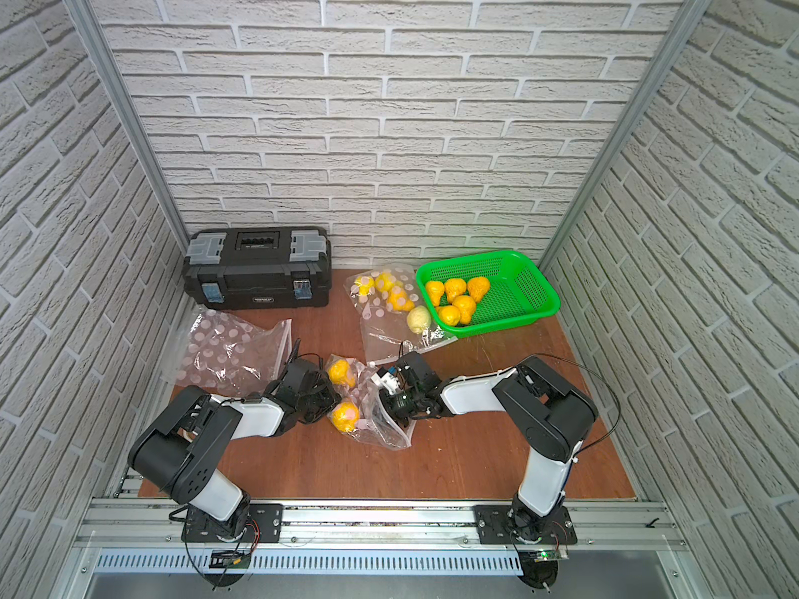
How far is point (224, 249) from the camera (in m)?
1.032
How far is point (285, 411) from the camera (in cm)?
67.7
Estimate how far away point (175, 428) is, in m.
0.476
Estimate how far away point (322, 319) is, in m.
1.105
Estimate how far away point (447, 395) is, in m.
0.693
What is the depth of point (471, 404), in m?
0.649
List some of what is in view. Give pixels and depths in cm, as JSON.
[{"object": "green plastic basket", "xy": [497, 290], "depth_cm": 116.4}, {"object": "black plastic toolbox", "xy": [247, 268], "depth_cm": 98.8}, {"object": "clear zip bag with pears", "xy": [383, 298], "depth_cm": 107.7}]
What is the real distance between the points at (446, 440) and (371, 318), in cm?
39.1
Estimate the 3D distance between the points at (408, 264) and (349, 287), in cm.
21.6
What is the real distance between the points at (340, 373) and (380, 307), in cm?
27.4
